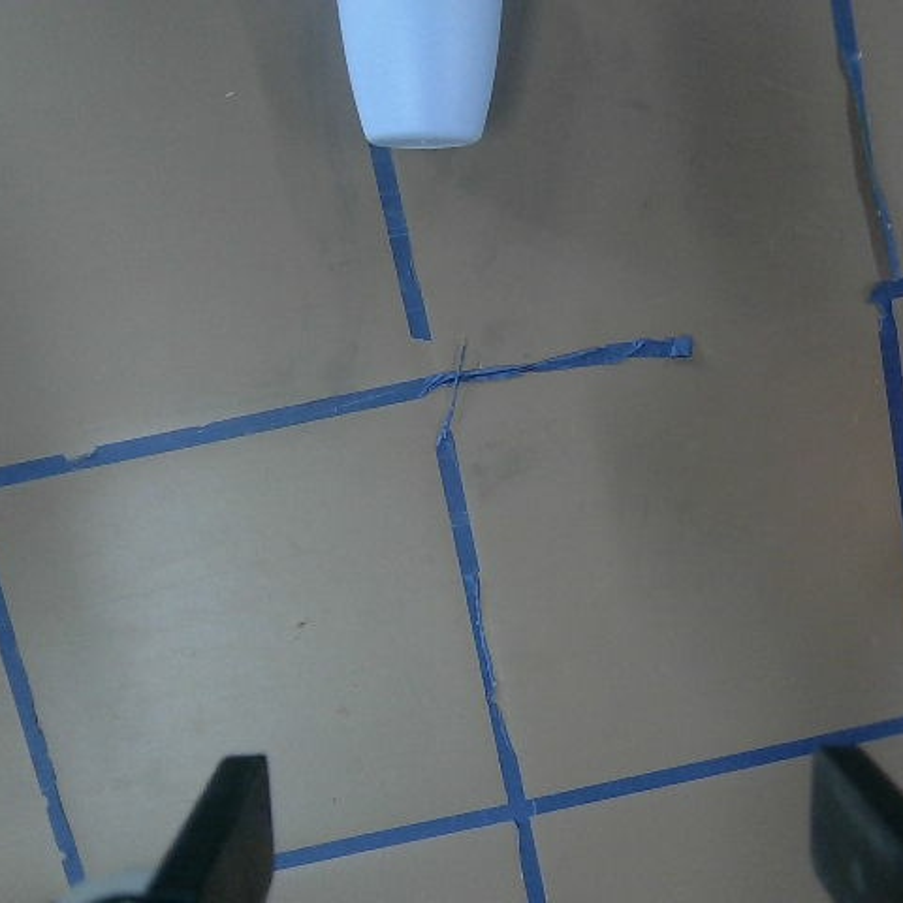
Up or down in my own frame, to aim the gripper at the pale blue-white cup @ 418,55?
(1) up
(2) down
1
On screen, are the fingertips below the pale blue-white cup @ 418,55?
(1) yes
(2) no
1
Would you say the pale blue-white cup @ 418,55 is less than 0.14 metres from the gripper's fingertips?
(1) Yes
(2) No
2
